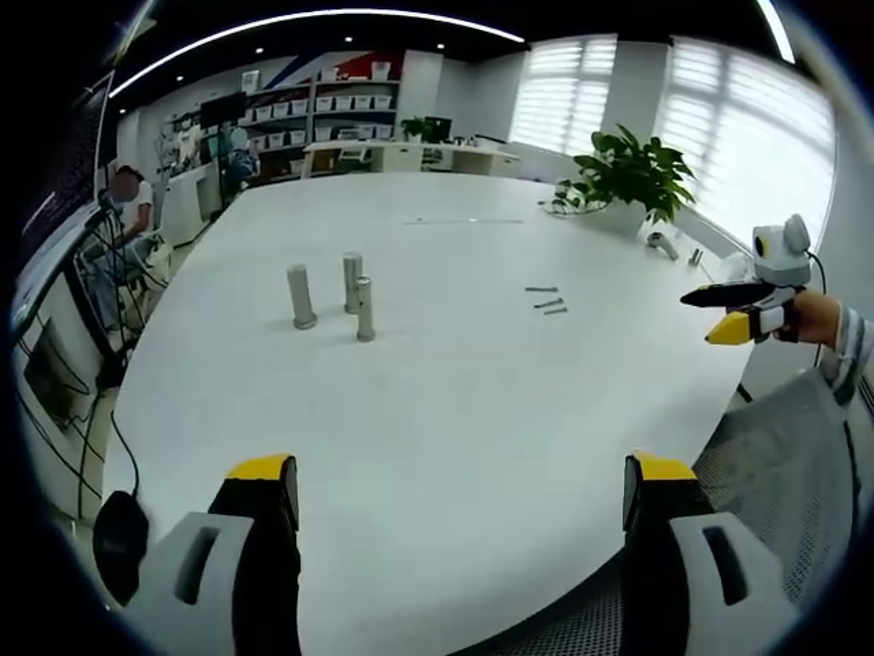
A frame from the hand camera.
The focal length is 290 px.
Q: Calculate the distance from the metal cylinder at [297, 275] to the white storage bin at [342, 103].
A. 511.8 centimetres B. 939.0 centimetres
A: A. 511.8 centimetres
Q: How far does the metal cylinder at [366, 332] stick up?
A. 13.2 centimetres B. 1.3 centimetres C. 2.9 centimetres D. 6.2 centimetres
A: D. 6.2 centimetres
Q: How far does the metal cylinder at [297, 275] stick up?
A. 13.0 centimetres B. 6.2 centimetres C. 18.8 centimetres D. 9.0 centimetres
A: B. 6.2 centimetres
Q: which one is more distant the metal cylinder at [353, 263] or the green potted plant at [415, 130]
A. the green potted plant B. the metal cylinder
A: A. the green potted plant
